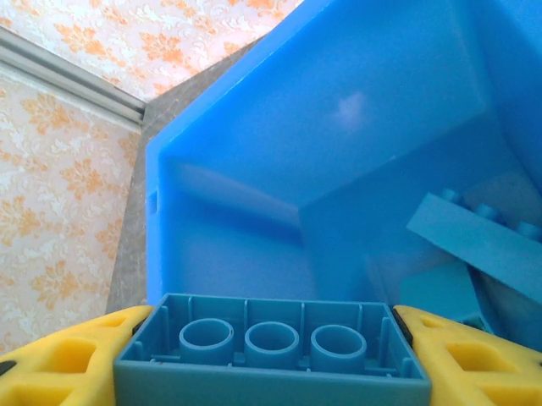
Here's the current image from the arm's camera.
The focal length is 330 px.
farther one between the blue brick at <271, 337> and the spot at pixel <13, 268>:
the spot at pixel <13, 268>
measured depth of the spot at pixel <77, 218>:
440mm
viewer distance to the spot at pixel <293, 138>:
160mm
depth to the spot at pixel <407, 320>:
81mm
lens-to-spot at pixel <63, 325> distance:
414mm
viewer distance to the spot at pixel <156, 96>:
472mm
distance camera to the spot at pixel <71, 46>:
394mm
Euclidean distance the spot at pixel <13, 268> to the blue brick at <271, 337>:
427mm
